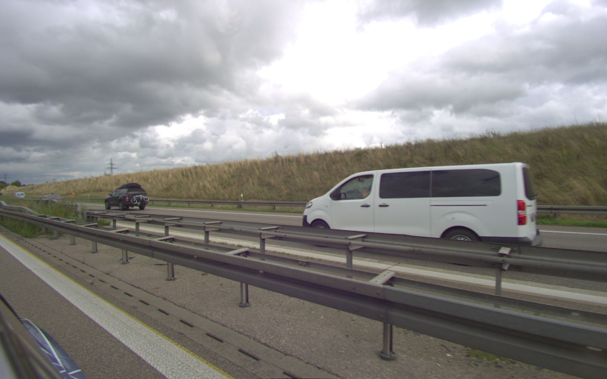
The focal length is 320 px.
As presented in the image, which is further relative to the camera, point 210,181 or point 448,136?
point 210,181

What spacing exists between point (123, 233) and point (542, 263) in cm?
1246

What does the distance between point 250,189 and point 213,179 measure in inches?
412

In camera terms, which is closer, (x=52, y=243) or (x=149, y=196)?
(x=52, y=243)

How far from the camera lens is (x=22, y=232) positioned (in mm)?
11148

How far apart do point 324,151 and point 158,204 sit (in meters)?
19.1

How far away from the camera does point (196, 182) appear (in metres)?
46.7

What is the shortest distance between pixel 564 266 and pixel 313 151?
111 ft

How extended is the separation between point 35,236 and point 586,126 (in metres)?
31.9

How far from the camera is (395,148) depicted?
3070 centimetres

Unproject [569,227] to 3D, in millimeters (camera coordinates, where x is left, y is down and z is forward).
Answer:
(-4108, 576, 4789)

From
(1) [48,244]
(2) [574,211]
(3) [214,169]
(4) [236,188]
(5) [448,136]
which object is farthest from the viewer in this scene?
(3) [214,169]

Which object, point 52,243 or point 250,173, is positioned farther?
point 250,173

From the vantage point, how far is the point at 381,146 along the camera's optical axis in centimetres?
3346

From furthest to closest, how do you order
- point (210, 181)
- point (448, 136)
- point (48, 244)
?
point (210, 181) → point (448, 136) → point (48, 244)

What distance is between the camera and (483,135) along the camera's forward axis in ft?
85.3

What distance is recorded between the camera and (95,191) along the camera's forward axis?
238ft

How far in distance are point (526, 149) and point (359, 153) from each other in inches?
551

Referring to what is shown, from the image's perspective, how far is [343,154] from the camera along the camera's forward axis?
113ft

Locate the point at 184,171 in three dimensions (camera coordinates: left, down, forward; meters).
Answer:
(19.91, -2.96, 54.94)

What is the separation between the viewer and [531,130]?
24.4 meters

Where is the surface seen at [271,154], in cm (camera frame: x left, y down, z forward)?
(359, -437, 4190)

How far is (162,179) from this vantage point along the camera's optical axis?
5670 centimetres
